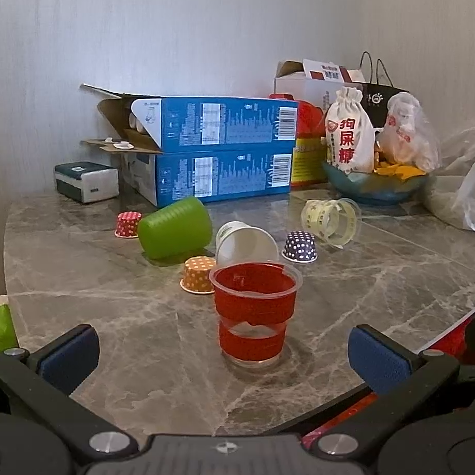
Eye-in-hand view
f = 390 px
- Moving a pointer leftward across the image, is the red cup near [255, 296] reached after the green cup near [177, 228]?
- No
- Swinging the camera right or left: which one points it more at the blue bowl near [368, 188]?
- Right
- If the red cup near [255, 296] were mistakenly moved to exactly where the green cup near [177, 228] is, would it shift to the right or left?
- Left
